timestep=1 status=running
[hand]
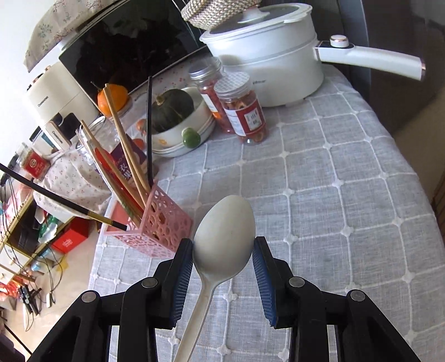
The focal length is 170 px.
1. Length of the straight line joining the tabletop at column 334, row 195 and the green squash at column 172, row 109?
About 12.6 inches.
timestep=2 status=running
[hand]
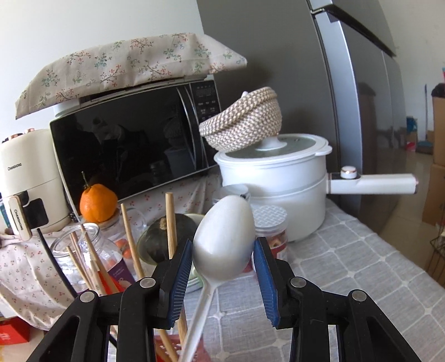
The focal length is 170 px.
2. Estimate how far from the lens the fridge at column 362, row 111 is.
The camera is 15.6 inches from the fridge at column 362, row 111.
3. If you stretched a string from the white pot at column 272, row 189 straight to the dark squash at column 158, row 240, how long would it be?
8.1 inches or so.
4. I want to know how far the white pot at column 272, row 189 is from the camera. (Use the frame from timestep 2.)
I'd say 13.1 inches.
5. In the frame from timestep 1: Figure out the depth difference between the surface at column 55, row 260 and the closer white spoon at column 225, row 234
Approximately 30.0 inches.
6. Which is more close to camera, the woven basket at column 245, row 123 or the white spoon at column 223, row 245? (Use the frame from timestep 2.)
the white spoon
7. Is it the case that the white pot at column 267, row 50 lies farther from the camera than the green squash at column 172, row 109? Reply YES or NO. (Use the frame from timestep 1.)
NO
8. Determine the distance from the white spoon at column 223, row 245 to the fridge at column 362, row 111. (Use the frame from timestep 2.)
19.7 inches
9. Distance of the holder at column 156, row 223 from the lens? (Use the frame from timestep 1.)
Somewhere near 9.5 inches.
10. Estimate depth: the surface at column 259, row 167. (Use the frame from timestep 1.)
Looks like 12.7 inches.
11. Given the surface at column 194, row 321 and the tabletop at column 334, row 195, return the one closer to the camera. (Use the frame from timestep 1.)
The surface at column 194, row 321 sits closer.
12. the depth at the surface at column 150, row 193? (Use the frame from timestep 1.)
9.4 inches, roughly.
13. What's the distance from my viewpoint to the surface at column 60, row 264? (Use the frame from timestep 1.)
35.1 inches, roughly.
